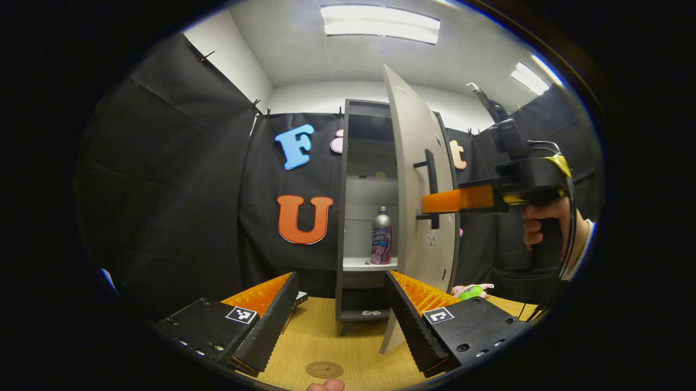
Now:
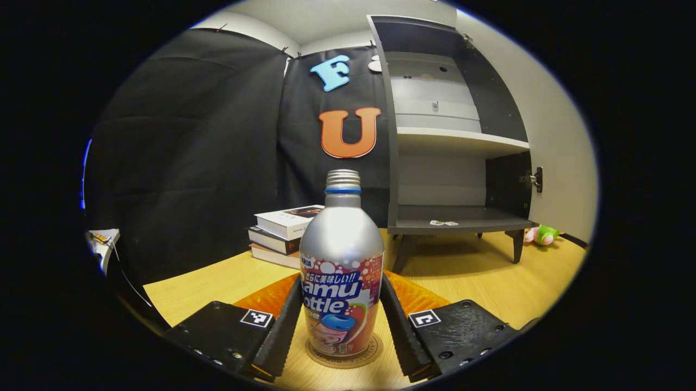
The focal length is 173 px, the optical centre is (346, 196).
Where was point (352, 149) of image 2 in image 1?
[305, 236]
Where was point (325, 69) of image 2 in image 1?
[289, 141]
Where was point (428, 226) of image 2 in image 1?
[360, 316]
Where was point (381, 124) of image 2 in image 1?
[332, 214]
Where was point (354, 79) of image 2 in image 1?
[314, 159]
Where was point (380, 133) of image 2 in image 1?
[330, 224]
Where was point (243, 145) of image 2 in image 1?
[208, 220]
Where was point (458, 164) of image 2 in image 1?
hidden
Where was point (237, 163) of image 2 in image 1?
[203, 237]
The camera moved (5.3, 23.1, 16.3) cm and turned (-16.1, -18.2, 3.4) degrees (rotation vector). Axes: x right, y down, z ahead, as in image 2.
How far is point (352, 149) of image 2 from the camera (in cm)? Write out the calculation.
Same point in image 1: (305, 236)
Lens distortion: too large to triangulate
Depth by eye ≈ 77.3 cm
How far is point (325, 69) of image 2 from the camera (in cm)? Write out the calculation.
Same point in image 1: (289, 141)
Lens distortion: too large to triangulate
Depth by eye ≈ 83.8 cm
